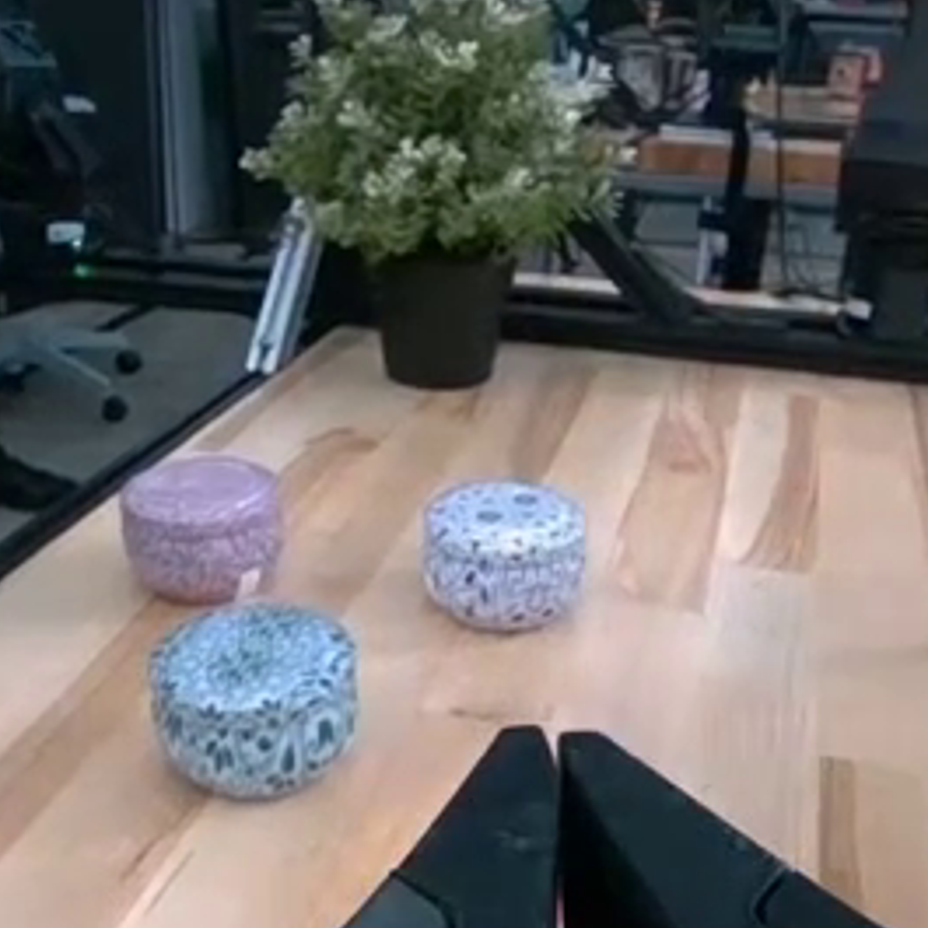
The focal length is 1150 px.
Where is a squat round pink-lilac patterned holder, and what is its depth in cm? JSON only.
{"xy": [204, 520], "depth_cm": 42.6}
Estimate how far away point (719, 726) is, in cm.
38.8
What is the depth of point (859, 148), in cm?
66.3
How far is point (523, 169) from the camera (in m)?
0.575
